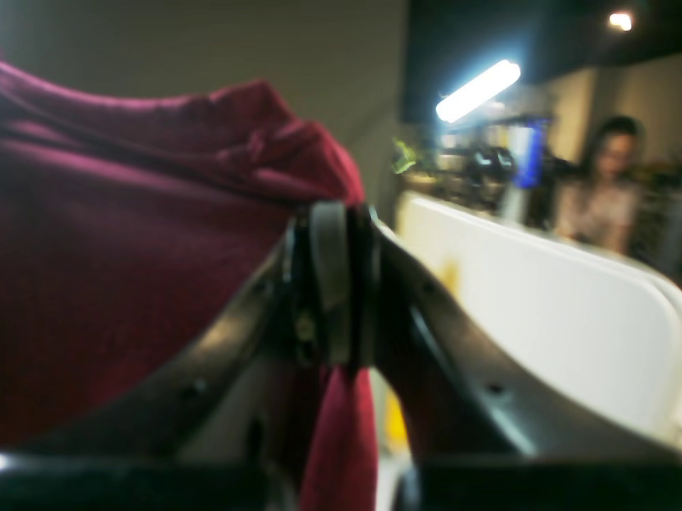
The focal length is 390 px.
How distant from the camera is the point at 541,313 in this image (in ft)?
1.484

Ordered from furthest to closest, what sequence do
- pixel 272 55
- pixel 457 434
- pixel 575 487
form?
pixel 272 55 > pixel 457 434 > pixel 575 487

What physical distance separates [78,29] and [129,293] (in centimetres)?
245.6

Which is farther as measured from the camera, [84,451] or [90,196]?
[90,196]

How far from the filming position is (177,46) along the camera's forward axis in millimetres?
2100

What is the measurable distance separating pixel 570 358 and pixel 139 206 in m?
0.434

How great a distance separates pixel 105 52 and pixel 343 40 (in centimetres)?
130.7

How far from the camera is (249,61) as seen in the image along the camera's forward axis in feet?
7.314

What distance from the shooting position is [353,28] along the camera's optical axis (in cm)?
238.0

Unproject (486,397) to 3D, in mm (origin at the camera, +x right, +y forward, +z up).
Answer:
(21, 56, -21)

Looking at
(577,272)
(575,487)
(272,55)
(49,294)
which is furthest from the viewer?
(272,55)

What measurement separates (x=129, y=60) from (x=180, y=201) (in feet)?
7.845

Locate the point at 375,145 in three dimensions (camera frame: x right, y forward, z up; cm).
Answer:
(22.8, 257.2, 72.9)

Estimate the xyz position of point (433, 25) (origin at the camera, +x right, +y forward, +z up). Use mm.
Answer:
(639, 2668, 1589)

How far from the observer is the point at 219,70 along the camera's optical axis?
2190 mm

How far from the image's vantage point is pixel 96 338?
5.41 inches

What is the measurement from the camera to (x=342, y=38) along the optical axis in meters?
2.369

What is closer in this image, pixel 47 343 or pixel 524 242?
pixel 47 343

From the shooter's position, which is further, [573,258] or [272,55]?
[272,55]

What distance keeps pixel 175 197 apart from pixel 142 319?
0.045 meters

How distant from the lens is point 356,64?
2.426 m

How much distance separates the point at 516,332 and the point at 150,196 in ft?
1.560

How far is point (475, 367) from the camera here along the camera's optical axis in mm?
62
